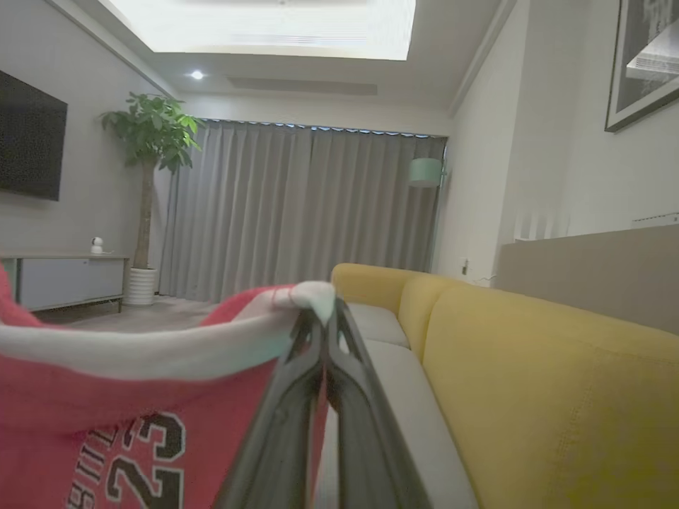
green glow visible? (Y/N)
N.

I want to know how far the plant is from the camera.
About 323 centimetres.

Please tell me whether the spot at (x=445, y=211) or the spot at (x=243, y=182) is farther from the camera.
The spot at (x=243, y=182).

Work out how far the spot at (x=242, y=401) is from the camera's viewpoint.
About 11 centimetres.

